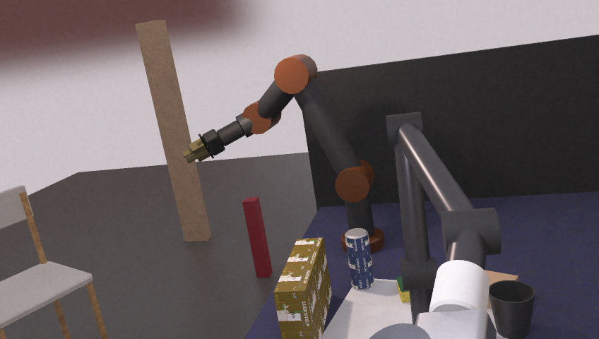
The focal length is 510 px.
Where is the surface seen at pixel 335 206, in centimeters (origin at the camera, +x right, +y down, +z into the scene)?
(12.1, 12.5, 172.4)

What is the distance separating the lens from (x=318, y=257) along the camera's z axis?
1.059 meters

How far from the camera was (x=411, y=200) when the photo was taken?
2.792ft

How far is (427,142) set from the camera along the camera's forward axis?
77.9 cm

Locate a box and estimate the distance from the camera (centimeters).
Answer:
[304,291], 91.3 centimeters

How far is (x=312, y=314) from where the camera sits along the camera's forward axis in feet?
3.115

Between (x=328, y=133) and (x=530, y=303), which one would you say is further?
(x=328, y=133)

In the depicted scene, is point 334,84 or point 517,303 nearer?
point 517,303

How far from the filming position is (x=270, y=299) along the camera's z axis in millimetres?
1189

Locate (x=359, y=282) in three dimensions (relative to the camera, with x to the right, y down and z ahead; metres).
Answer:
(0.135, 0.256, 1.158)

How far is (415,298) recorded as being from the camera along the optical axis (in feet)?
2.834

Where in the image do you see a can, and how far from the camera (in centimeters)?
[359,258], 114.0 centimeters

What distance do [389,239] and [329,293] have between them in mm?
334

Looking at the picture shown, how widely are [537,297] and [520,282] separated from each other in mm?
126

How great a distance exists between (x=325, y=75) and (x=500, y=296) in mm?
887

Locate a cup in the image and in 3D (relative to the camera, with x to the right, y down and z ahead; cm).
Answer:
(509,313), at (36.9, 25.3, 89.6)

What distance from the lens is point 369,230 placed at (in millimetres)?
1348

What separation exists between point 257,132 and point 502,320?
818mm

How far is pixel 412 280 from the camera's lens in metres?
0.846

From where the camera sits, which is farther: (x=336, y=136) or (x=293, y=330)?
(x=336, y=136)
